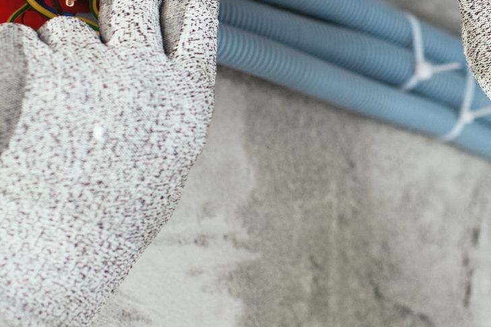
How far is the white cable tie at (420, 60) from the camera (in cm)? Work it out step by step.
Edges: (411, 14), (411, 90)
Physical size ≈ 3.9 cm
Size in the image = 90 − 14 = 76 px
Focal length ≈ 1340 px
Distance = focal length × physical size / size in the image = 1340 × 3.9 / 76 = 68.8 cm
